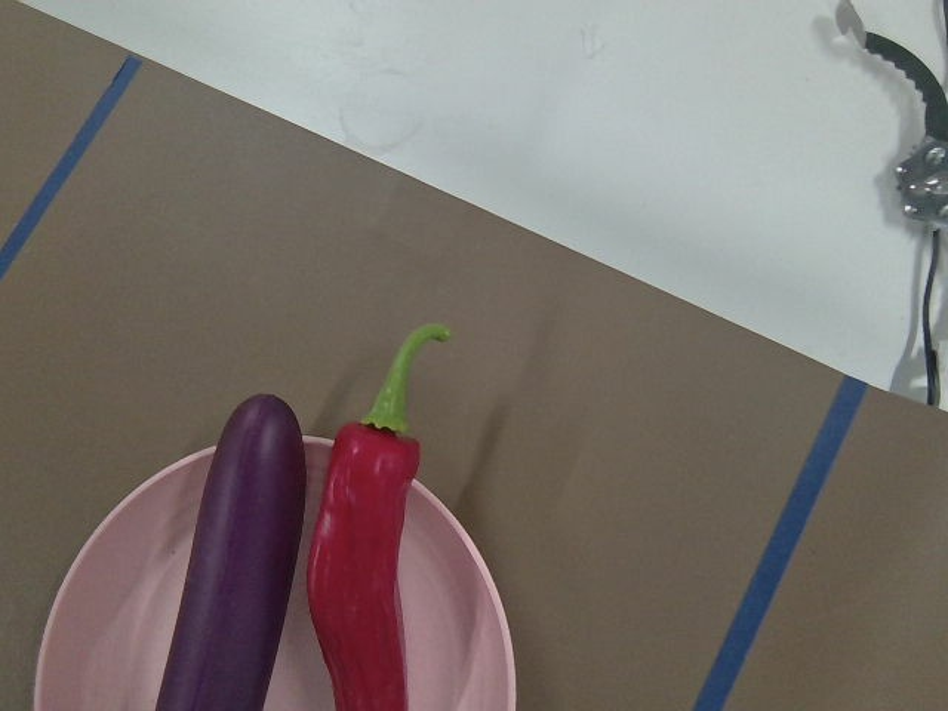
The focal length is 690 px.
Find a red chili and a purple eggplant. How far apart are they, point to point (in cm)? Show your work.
Red chili: pixel (374, 462), depth ≈ 25.4 cm
Purple eggplant: pixel (242, 563), depth ≈ 25.4 cm
Difference in the image plane ≈ 6.2 cm
Depth difference = 25.4 − 25.4 = 0.0 cm
Straight-line distance = √(difference in the image plane² + depth difference²) = √(6.2² + 0.0²) = 6.2 cm
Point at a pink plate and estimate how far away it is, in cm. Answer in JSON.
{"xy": [104, 652], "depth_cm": 30.1}
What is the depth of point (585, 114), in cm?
45.1
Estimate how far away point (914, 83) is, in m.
0.421
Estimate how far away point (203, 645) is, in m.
0.252
